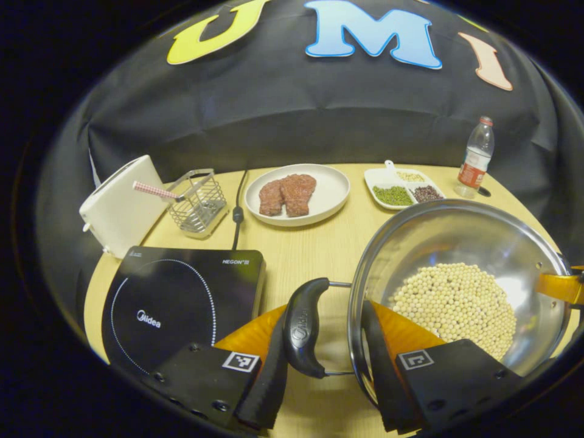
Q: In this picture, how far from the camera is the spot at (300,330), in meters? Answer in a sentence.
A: Looking through the camera, the spot at (300,330) is about 0.094 meters away.
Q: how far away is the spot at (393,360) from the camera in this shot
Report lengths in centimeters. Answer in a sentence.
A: The distance from the camera to the spot at (393,360) is 5.5 centimeters.
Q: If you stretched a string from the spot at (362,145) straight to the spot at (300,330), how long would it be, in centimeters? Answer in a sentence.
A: A straight line from the spot at (362,145) to the spot at (300,330) would be 49.9 centimeters long.
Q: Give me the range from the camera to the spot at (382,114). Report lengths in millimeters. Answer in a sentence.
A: Seen from the camera, the spot at (382,114) lies at a depth of 384 millimeters.
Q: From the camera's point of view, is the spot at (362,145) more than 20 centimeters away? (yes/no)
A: Yes
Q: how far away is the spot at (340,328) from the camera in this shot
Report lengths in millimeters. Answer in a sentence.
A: The camera is separated from the spot at (340,328) by 185 millimeters.
